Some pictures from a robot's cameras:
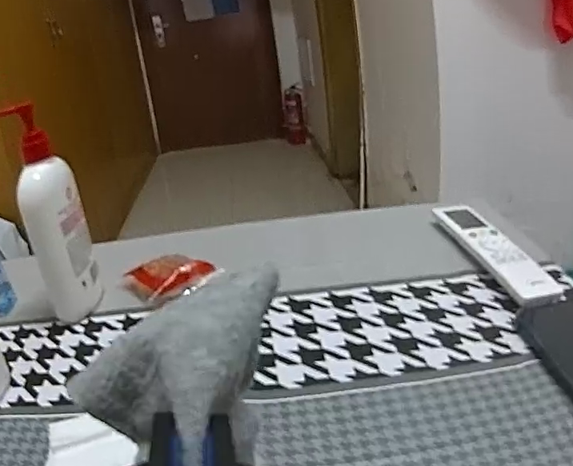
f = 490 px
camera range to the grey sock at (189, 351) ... 0.117 metres.
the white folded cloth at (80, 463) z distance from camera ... 0.252 metres.
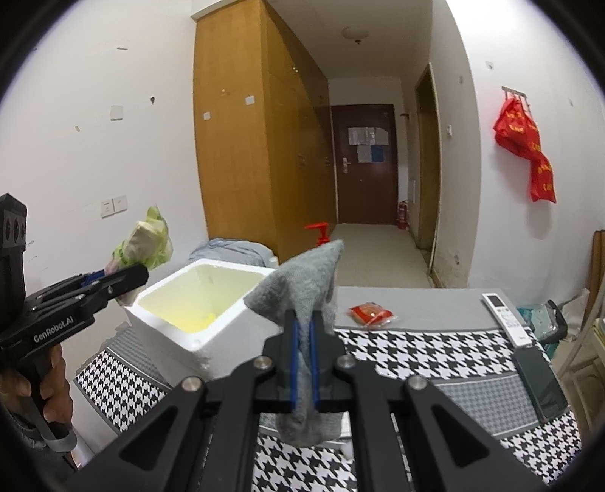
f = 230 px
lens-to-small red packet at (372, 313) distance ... 0.422 metres.
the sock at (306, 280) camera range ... 0.123 metres.
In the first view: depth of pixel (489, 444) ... 0.260 metres.
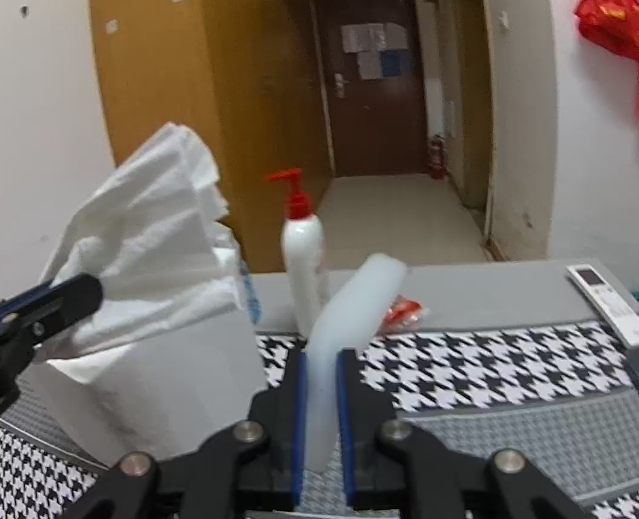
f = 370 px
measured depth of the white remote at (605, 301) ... 0.376 metres.
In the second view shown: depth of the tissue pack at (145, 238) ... 0.147 metres.
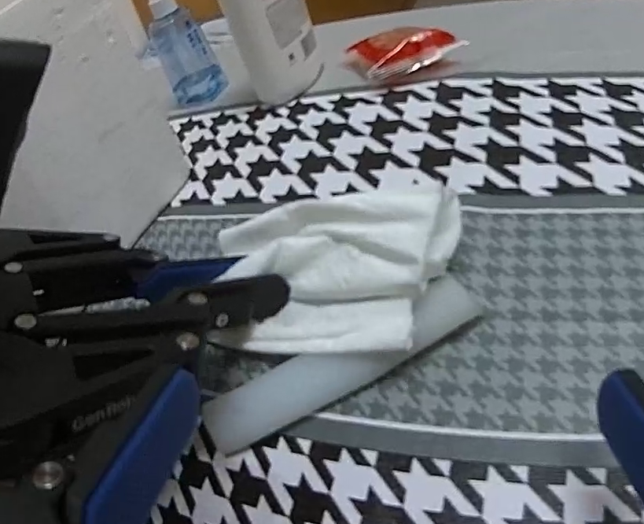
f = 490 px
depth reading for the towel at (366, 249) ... 0.184 metres.
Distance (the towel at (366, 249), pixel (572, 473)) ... 0.110 metres.
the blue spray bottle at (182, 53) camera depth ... 0.383 metres.
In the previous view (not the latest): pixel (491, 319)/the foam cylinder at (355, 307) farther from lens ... Pixel (491, 319).
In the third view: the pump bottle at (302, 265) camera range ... 0.396 metres.
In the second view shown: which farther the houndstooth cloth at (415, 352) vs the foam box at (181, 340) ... The houndstooth cloth.
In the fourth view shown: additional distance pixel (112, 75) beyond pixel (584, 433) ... 0.119 metres.
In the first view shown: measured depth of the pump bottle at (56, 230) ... 0.372 metres.
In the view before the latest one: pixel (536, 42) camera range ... 1.047 metres.
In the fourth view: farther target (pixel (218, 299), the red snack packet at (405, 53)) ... The red snack packet at (405, 53).
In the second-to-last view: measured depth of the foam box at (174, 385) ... 0.228 metres.
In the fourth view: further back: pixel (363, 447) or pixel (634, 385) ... Pixel (363, 447).
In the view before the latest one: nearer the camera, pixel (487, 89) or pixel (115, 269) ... Pixel (115, 269).
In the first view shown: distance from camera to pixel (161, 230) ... 2.493 metres.
